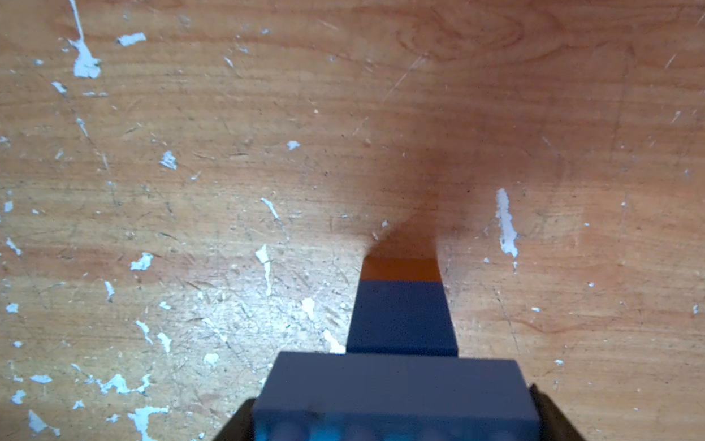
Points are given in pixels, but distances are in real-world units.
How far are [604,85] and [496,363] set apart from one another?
0.349ft

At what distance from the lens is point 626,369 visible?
0.528 feet

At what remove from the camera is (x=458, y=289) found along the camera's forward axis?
0.16 meters

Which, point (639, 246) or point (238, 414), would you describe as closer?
point (238, 414)

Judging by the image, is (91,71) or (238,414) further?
(91,71)

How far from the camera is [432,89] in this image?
0.14 metres

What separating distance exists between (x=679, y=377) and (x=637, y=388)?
0.02m

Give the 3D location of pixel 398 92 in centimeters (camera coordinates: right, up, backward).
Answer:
(1.8, 4.6, -14.1)

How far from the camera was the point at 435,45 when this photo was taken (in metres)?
0.14

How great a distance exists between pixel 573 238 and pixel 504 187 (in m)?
0.04

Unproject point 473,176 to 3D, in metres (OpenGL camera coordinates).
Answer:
(0.049, 0.017, -0.146)

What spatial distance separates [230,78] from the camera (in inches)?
5.83

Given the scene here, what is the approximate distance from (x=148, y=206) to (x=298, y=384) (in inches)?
4.45

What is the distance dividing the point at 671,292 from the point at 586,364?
4.6 cm

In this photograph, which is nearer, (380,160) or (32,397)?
(380,160)

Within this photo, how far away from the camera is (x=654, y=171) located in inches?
5.36

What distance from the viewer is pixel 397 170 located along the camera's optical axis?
149 millimetres

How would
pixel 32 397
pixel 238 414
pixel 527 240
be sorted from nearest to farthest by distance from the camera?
1. pixel 238 414
2. pixel 527 240
3. pixel 32 397

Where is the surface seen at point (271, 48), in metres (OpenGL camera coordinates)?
(-0.030, 0.060, -0.143)

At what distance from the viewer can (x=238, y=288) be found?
172 millimetres

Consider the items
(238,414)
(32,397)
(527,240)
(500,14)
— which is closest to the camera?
(238,414)

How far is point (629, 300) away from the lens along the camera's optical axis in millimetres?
152

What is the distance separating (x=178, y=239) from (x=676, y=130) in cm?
20.4
